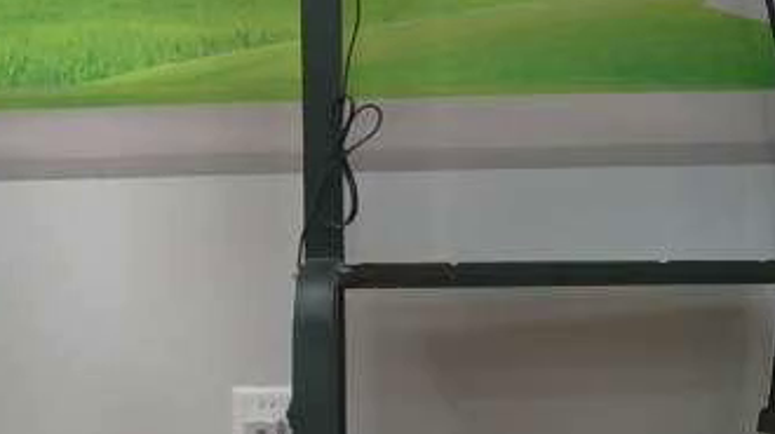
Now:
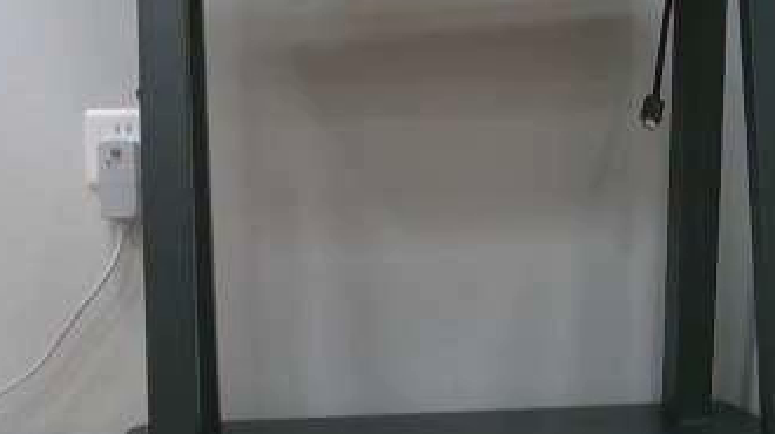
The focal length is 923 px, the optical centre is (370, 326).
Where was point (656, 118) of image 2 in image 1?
[772, 432]
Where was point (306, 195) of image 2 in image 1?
out of view
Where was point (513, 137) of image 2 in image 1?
[632, 419]
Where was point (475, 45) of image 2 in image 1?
[597, 335]
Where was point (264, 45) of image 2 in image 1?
[399, 333]
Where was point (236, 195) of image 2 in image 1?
out of view
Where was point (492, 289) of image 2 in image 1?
out of view
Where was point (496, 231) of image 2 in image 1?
out of view
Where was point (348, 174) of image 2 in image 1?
out of view
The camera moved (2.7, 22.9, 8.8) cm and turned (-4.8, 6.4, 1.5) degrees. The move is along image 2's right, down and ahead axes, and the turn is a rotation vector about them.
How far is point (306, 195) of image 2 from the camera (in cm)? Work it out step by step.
In image 1: out of view, so can't triangulate
Estimated depth ≈ 104.9 cm
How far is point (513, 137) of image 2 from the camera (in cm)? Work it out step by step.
In image 1: (632, 419)
Lens distortion: small
Without the rotation = (632, 419) rotated by (4.8, -6.4, -1.5) degrees = (524, 335)
Parallax in y = 335 - 137 = 198 px
Pixels from centre = 335 - 326 = 9 px
Depth = (focal length · move down - pixels from centre · move ahead) / parallax = (923 · 22.9 - 9 · 8.8) / 198 = (21136.7 - 79.2) / 198 = 21057.5 / 198 = 106.4 cm
